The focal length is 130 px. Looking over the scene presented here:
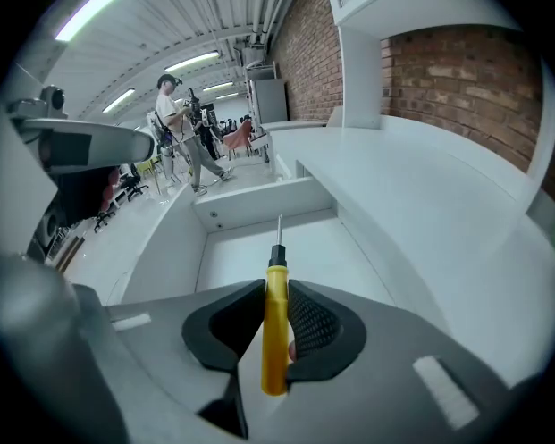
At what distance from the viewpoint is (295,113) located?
179.3cm

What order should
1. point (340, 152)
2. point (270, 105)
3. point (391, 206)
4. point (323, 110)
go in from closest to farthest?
point (391, 206), point (340, 152), point (323, 110), point (270, 105)

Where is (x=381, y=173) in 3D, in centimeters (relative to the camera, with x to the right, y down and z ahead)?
(11.8, -5.4, 12.5)

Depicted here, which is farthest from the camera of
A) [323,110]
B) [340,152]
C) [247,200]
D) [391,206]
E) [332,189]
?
[323,110]

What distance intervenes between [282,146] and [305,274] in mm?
329

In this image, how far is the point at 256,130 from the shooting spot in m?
2.400

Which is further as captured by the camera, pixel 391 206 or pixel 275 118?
pixel 275 118

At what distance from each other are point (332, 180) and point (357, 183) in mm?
25

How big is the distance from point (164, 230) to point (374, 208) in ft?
0.776

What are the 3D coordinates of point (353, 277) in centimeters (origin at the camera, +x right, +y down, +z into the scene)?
(11.3, 8.4, 17.8)

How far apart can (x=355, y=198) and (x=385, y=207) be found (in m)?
0.025

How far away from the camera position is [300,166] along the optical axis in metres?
0.256

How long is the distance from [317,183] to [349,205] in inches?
6.18

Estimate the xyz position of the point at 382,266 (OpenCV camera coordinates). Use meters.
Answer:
(0.151, 0.066, 0.160)

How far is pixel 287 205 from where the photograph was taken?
272mm

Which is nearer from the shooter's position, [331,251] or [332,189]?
[332,189]

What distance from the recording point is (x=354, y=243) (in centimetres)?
22.1

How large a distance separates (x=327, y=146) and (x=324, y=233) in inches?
6.83

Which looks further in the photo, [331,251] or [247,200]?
[247,200]

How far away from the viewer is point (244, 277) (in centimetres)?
20.3

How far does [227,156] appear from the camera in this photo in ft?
11.412

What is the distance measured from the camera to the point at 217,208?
0.819ft

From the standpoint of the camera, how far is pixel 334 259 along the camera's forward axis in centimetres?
20.6
